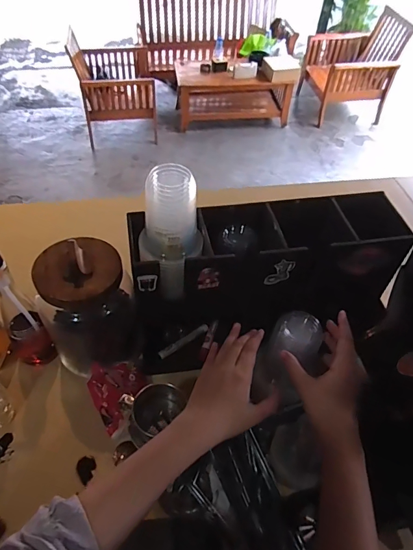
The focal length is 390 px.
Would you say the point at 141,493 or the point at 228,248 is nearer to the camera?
the point at 141,493

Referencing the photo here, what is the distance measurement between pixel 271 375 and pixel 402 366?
182 millimetres

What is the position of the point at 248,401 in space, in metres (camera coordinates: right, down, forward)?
(0.049, 0.151, 0.451)

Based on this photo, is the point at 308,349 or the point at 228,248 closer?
the point at 308,349

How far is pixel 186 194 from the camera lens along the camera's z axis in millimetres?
504

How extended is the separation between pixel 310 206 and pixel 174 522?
51.0 cm

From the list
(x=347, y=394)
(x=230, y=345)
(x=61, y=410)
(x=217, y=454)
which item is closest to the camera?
(x=347, y=394)

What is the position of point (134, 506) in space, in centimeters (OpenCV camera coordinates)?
(-7.6, 24.6, 38.6)

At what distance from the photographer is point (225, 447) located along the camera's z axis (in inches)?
22.02

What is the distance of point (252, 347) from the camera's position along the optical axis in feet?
1.616

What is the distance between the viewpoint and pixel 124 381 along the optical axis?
580mm

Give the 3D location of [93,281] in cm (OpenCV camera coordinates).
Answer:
(-15.6, 0.9, 53.1)

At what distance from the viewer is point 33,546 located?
352 millimetres

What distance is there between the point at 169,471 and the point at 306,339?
0.242 metres

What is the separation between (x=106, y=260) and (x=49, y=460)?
0.323 metres

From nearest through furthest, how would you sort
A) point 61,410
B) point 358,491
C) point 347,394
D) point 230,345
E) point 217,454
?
point 358,491 → point 347,394 → point 230,345 → point 217,454 → point 61,410

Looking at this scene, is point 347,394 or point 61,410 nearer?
point 347,394

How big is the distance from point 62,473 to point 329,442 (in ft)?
1.293

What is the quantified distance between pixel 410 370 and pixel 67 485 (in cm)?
49.6

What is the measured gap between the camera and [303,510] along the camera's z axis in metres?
0.521

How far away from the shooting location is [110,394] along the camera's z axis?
60.3 cm

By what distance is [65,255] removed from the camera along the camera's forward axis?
21.26 inches

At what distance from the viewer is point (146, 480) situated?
0.397m
